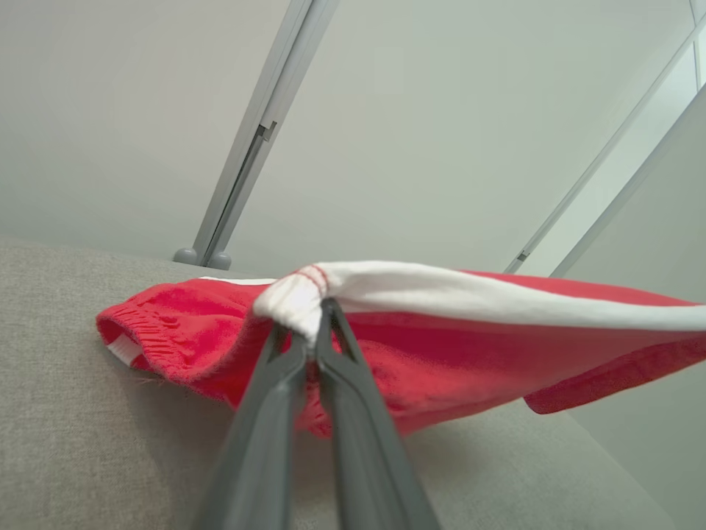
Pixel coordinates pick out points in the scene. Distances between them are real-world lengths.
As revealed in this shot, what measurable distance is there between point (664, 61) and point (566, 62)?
0.410 meters

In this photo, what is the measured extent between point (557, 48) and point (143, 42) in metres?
0.808

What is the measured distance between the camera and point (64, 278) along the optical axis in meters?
0.237

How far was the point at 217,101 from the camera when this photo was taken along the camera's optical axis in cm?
50.6

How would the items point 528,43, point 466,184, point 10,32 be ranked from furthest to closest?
point 466,184, point 528,43, point 10,32

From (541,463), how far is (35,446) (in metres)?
0.397

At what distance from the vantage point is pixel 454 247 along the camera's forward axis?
1034 millimetres

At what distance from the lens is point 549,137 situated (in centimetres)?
95.0

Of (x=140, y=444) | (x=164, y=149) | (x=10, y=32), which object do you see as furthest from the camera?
(x=164, y=149)

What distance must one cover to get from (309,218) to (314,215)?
11mm

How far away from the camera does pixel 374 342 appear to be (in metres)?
0.141

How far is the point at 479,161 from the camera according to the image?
87.9cm

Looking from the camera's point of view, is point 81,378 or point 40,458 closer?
point 40,458

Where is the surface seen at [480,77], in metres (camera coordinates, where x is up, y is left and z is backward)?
(0.374, -0.253, -0.735)

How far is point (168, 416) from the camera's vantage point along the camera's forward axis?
185 mm

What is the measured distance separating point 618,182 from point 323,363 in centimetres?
114.2

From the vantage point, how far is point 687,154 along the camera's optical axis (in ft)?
2.791

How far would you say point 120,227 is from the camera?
0.530 meters

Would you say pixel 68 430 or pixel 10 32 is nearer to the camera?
pixel 68 430

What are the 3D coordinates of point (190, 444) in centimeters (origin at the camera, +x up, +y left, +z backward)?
(-9.1, 8.2, -17.8)

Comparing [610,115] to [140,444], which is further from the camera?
[610,115]

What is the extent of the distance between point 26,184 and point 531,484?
0.659 m

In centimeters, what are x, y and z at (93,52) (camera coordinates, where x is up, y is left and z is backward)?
(25.7, 31.2, -39.2)
